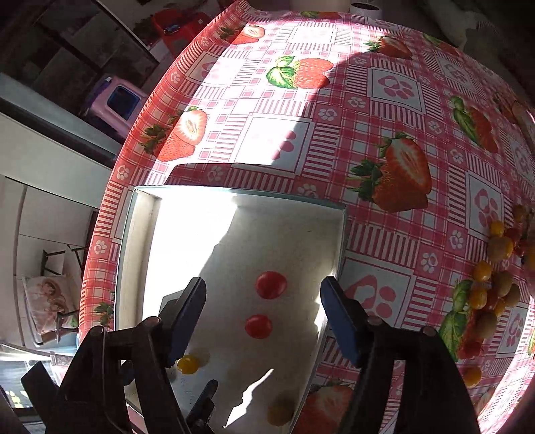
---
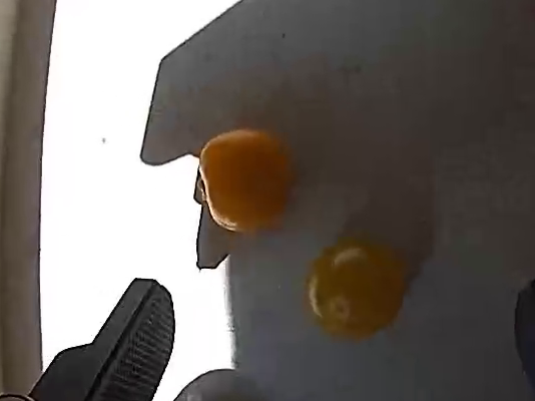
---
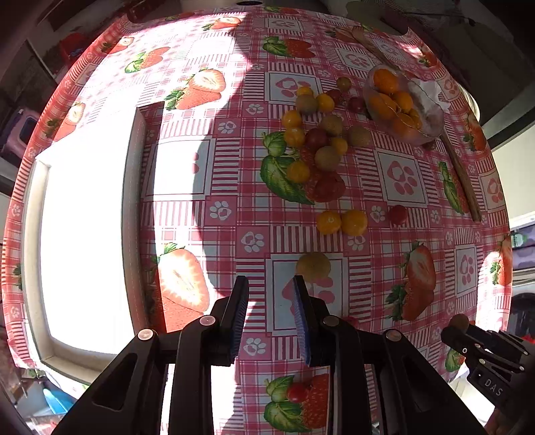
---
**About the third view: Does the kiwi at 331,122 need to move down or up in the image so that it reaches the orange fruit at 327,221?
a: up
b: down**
b

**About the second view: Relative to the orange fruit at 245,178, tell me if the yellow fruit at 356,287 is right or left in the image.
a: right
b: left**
a

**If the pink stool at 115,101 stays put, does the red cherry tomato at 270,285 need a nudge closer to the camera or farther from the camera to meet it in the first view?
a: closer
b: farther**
b

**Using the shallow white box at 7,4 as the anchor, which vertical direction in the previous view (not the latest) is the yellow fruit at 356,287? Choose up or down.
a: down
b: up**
a

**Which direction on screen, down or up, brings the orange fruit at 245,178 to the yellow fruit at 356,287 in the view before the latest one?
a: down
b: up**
a

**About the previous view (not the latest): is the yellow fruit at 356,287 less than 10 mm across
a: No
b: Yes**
a

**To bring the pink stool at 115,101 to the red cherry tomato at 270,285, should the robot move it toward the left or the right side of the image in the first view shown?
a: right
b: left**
a

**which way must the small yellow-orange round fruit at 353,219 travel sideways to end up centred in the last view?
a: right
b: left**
b

